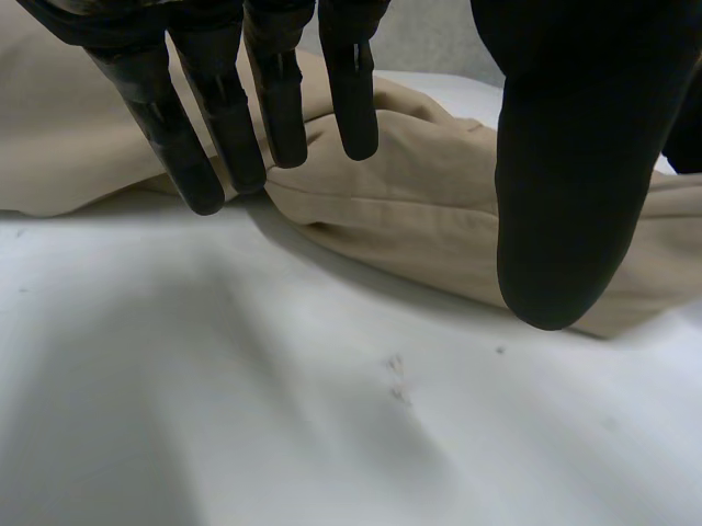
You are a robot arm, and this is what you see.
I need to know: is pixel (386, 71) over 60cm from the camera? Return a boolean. True
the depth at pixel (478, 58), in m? Approximately 0.955m
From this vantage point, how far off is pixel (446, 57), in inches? Approximately 35.8in
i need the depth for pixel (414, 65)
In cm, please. Approximately 87.9cm
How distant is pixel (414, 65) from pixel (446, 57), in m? Approximately 0.087m
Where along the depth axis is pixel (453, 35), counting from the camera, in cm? Approximately 88.8cm
